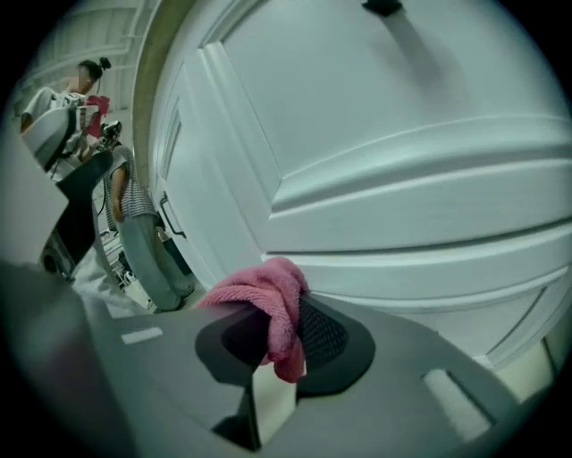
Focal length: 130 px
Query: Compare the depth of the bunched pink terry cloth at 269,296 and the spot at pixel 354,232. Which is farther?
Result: the bunched pink terry cloth at 269,296
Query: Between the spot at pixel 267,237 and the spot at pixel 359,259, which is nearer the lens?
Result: the spot at pixel 359,259
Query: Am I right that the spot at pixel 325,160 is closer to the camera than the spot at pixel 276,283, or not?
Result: yes
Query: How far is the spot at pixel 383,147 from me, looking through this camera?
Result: 4.5 cm
